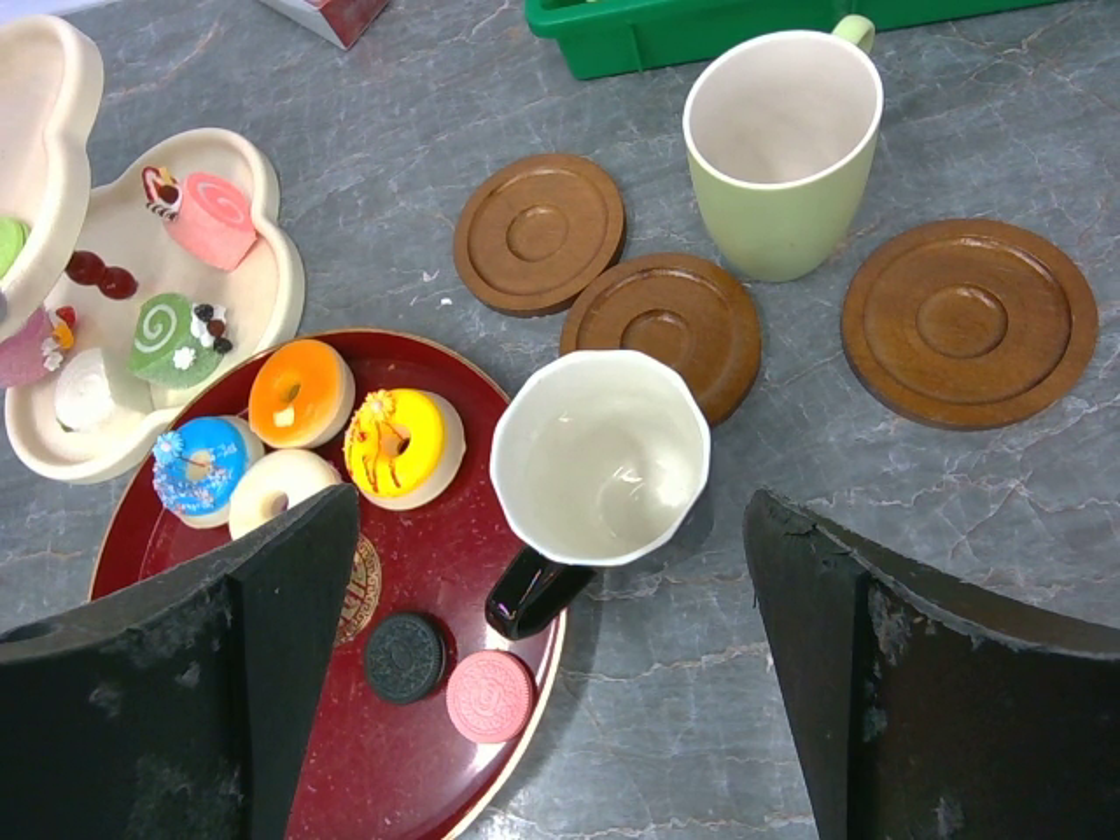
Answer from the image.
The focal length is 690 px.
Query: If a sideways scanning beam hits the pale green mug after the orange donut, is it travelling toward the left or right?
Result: Right.
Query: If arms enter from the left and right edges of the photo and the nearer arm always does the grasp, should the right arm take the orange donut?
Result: No.
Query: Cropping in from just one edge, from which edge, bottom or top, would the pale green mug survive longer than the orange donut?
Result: Bottom.
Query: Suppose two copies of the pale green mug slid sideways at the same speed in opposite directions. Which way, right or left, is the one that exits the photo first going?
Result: Right.
